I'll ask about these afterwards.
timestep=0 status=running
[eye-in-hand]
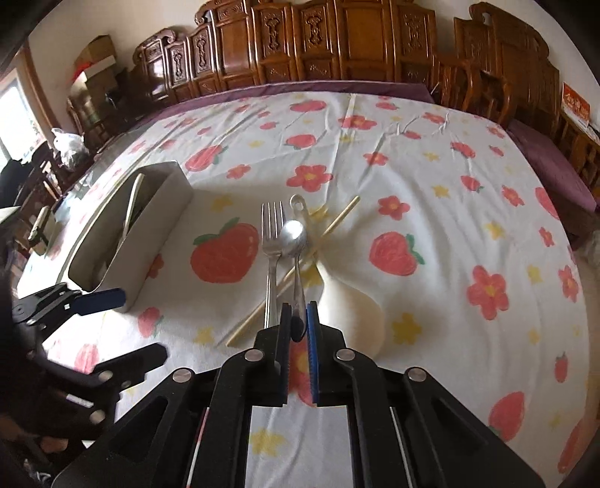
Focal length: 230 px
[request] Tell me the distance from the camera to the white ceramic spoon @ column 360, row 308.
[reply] 16.1 cm
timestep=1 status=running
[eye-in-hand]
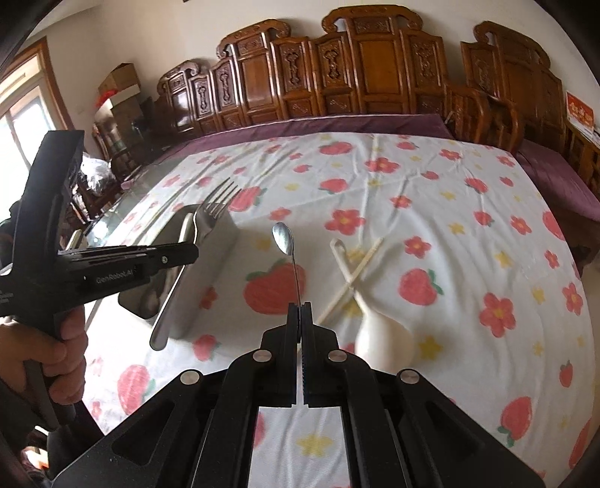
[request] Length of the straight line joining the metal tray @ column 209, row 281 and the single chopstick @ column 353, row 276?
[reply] 18.9 cm
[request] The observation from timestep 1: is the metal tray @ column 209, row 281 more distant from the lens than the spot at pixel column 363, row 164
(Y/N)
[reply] N
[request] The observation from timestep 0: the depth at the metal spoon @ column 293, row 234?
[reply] 21.5 cm
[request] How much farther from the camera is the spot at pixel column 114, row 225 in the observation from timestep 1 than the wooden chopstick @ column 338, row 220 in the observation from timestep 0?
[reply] 33.7 cm
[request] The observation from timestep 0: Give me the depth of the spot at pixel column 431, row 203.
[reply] 23.0 cm
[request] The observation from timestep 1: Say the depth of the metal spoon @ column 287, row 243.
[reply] 19.3 cm
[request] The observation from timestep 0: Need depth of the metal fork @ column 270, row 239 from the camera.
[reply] 22.9 cm
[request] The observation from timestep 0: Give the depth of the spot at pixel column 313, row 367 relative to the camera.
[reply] 7.7 cm
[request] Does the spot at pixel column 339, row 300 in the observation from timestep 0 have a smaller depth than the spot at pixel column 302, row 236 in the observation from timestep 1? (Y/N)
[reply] Y
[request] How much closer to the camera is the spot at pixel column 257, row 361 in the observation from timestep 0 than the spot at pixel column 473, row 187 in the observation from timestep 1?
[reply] 24.4 cm
